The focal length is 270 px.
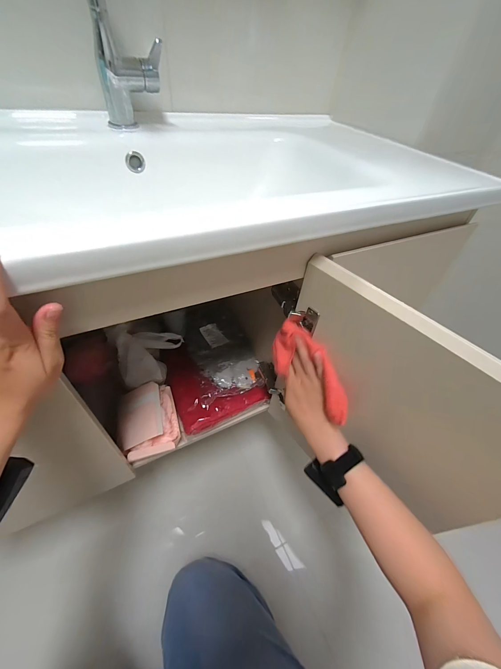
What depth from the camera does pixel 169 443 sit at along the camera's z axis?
515mm

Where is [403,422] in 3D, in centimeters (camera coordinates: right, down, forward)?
(27.9, 15.9, 48.6)

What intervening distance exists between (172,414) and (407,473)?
452 mm

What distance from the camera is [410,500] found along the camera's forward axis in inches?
17.57

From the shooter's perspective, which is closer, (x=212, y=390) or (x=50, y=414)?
(x=50, y=414)

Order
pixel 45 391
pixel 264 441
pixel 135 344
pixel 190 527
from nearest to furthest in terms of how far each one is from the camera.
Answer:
1. pixel 45 391
2. pixel 135 344
3. pixel 190 527
4. pixel 264 441

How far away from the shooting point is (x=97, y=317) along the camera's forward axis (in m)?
0.269

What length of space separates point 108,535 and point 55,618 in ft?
0.521

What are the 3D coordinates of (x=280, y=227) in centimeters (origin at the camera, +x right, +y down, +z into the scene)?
(3.1, -11.1, 27.6)

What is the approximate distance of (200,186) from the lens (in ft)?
1.681

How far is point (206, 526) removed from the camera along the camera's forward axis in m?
0.769

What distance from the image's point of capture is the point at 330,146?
0.542 metres

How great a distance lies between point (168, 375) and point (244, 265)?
15.46 inches

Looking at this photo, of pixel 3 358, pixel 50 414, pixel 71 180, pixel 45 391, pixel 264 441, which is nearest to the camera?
pixel 3 358

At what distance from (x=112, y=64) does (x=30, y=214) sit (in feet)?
0.865

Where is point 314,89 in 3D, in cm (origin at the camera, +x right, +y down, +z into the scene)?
(16.0, -60.9, 66.4)

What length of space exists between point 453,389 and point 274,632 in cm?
52.8

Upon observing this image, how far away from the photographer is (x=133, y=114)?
466 mm

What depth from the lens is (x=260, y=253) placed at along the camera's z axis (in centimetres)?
33.2

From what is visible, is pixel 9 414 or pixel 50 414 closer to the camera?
pixel 9 414

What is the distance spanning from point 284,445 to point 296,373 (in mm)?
516

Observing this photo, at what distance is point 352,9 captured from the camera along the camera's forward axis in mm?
547

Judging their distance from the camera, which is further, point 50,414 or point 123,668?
point 123,668
